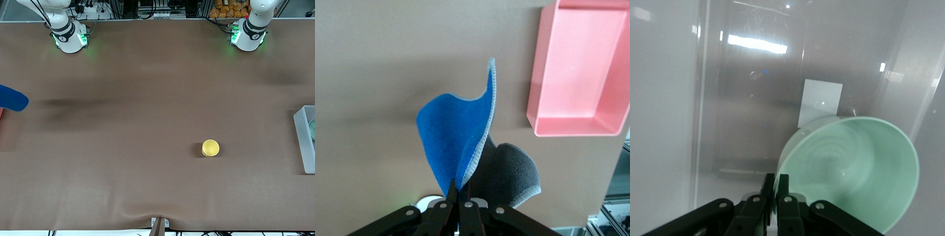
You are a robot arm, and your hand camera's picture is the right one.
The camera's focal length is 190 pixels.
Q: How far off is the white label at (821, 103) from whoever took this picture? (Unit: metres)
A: 0.177 m
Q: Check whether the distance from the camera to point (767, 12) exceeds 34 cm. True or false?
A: False
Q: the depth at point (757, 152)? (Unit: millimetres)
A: 185 mm
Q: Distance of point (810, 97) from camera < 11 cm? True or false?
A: False
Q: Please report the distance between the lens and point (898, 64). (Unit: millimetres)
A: 174 mm
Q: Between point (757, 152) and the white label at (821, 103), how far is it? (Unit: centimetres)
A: 7.7 cm
